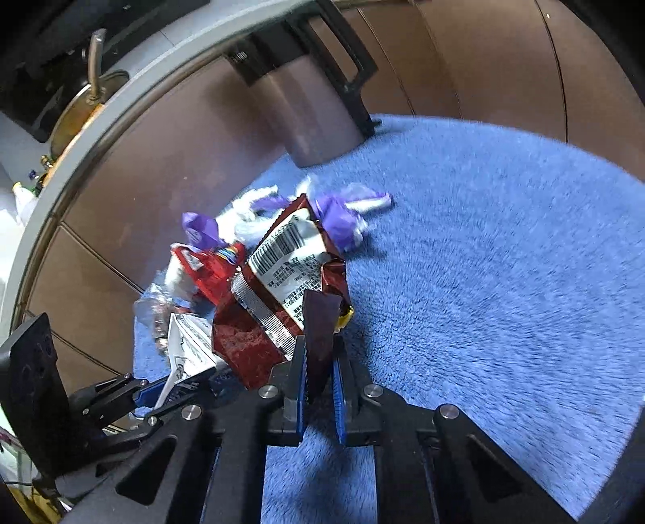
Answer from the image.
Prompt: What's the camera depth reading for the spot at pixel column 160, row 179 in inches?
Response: 14.6 inches

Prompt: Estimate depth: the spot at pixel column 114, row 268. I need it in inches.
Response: 15.2 inches

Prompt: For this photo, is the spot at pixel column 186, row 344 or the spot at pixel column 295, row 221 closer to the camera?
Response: the spot at pixel column 295, row 221

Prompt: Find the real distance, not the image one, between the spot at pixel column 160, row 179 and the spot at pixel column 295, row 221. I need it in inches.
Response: 16.1 inches

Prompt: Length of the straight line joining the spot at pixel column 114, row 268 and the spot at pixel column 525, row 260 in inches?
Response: 24.3 inches

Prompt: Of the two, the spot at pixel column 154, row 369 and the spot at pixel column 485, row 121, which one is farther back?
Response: the spot at pixel column 485, row 121

